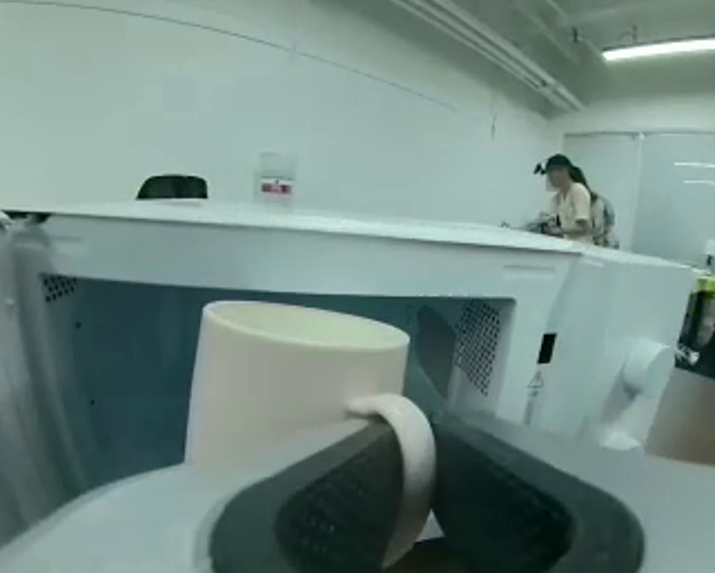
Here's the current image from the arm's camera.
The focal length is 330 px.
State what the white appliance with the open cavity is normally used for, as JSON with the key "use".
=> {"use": "heating food and drinks"}
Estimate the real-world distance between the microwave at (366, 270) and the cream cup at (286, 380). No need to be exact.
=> Roughly 8 centimetres in a straight line.
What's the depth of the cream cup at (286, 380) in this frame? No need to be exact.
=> Roughly 11 centimetres.
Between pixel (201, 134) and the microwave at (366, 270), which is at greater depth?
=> The farther one is pixel (201, 134).
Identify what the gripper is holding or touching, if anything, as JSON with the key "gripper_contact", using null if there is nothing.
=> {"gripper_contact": "the handle of a pale mug"}
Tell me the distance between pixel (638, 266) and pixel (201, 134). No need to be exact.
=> 242 centimetres or so.
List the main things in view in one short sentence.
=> A pale mug, an open white microwave, dark gripper fingers, a person in a cap, a white wall and a ceiling light are in view.
